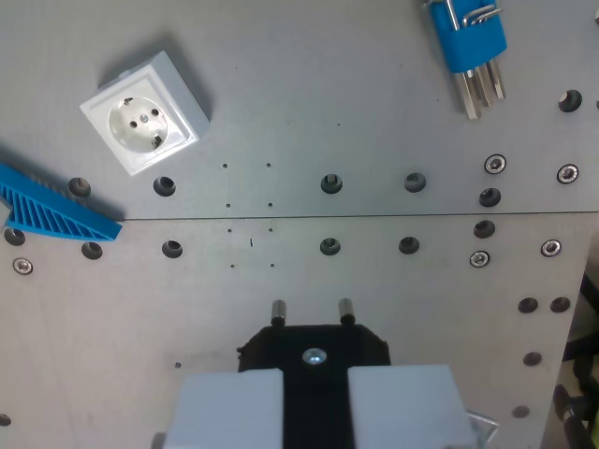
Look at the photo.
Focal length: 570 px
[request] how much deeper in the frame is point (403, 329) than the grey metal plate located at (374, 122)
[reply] About 9.7 centimeters.
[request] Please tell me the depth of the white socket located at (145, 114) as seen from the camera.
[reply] About 41.0 centimeters.
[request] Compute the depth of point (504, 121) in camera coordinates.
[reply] About 45.1 centimeters.
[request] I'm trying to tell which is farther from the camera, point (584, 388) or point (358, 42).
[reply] Point (584, 388).
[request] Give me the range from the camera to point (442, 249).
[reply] About 50.6 centimeters.
